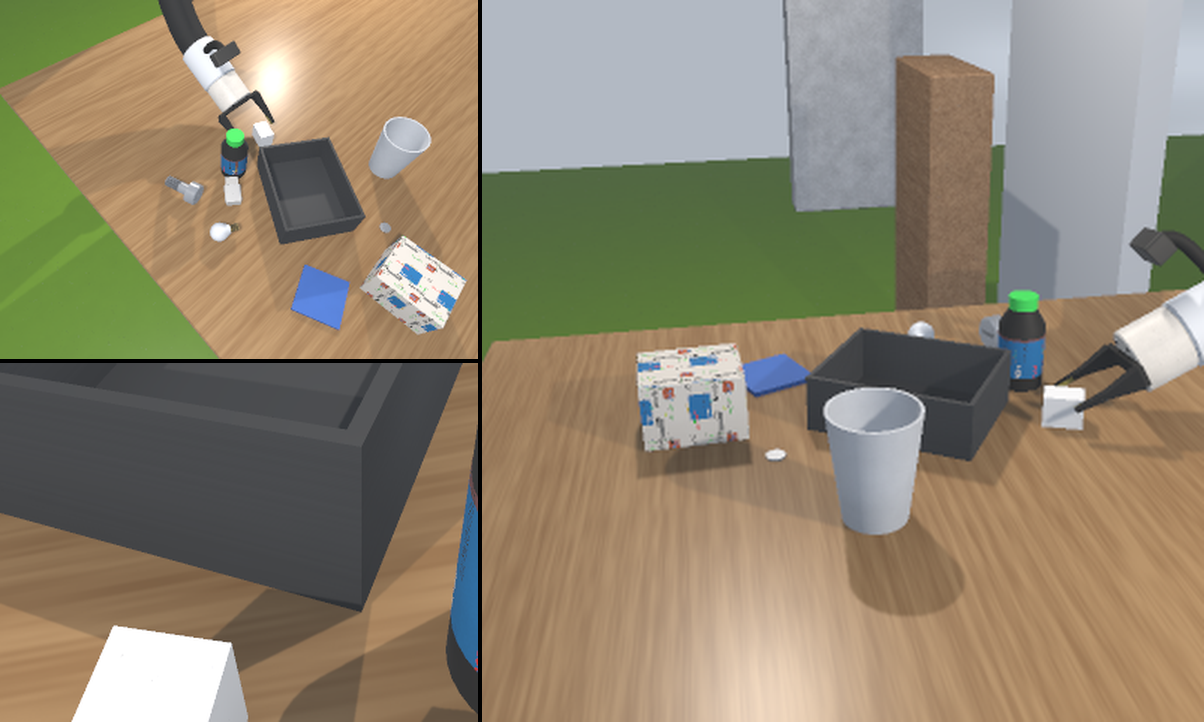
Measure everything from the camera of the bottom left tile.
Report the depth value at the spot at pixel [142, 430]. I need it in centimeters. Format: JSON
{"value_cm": 17.5}
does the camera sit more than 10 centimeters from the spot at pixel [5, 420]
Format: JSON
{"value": true}
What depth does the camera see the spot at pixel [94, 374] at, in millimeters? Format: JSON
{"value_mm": 272}
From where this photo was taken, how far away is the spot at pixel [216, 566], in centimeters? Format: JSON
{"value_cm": 20.4}
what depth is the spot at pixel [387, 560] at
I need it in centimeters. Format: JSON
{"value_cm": 20.2}
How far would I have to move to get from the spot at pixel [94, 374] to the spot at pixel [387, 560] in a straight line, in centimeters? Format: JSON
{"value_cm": 13.9}
